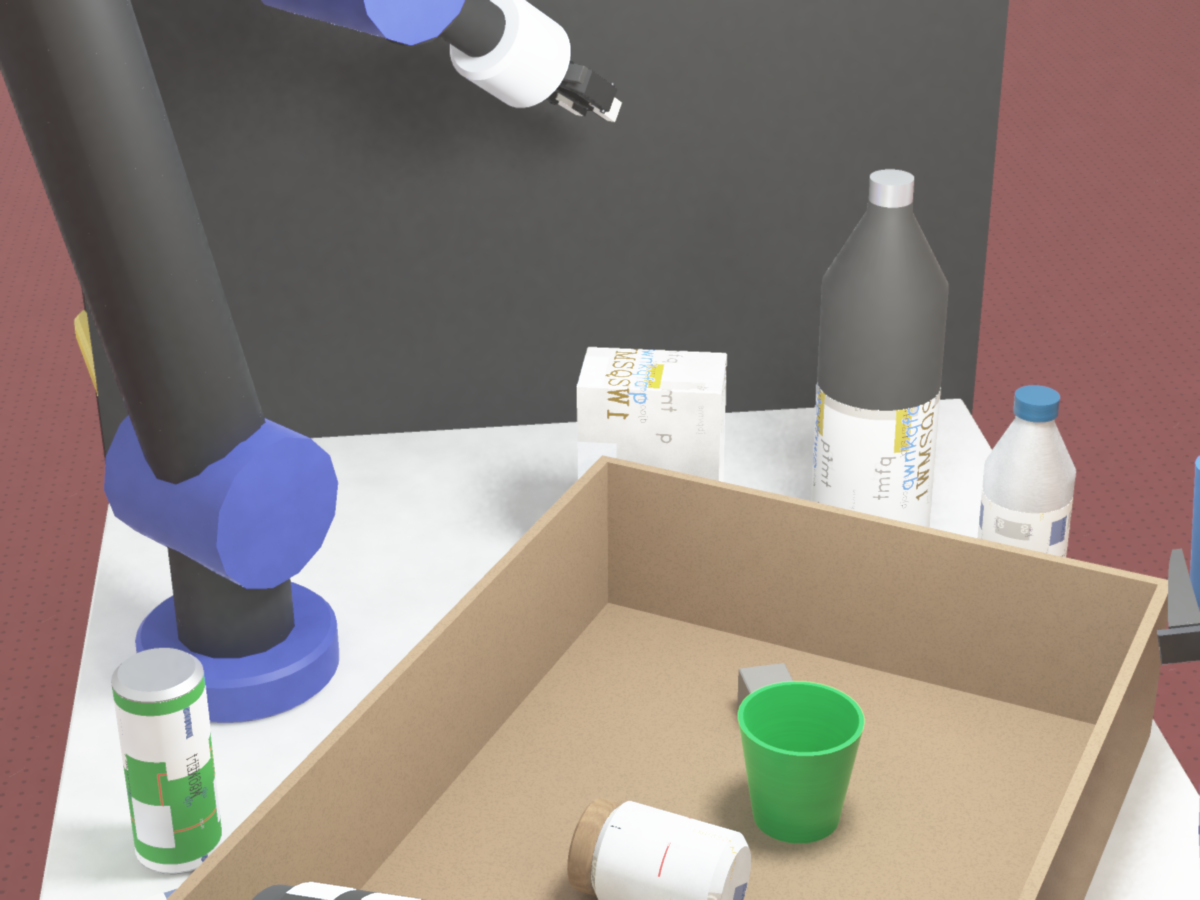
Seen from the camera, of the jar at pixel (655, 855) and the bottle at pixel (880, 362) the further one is the bottle.
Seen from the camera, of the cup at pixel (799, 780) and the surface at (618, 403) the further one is the surface at (618, 403).
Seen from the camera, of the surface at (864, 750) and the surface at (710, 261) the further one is the surface at (710, 261).
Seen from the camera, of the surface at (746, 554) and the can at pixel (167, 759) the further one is the surface at (746, 554).
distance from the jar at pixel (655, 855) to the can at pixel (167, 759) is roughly 0.29 m
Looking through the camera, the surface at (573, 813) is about 1.31 m away.
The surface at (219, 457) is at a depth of 1.32 m.
